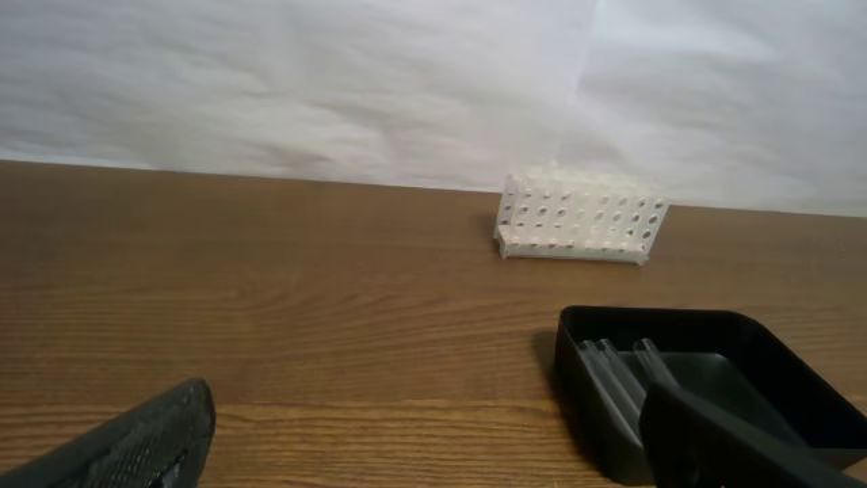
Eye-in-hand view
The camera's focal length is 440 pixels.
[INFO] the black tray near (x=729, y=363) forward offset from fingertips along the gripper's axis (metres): 0.23
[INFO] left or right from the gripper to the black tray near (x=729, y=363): right
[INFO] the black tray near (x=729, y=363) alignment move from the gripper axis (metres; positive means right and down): [0.26, 0.19]
